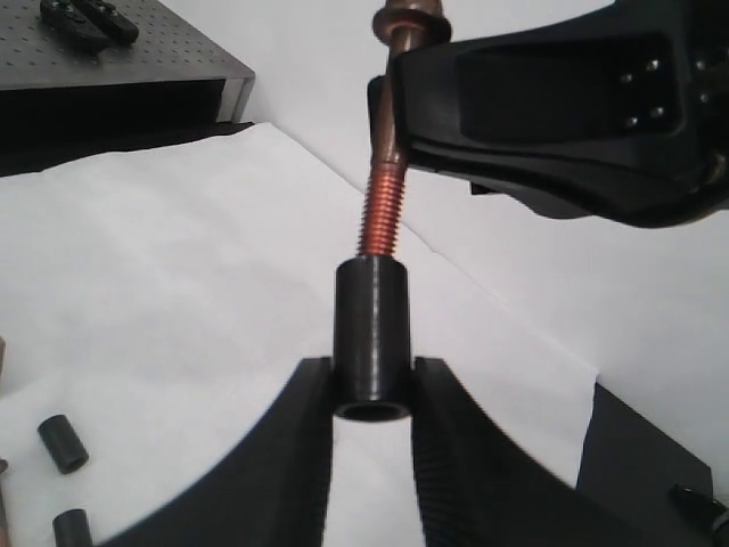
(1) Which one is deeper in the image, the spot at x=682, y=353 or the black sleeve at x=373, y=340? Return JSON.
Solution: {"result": "spot at x=682, y=353"}
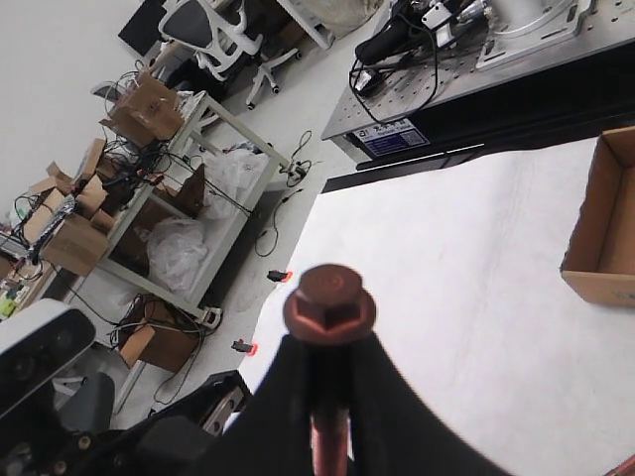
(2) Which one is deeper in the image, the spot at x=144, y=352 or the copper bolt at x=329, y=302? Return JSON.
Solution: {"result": "spot at x=144, y=352"}
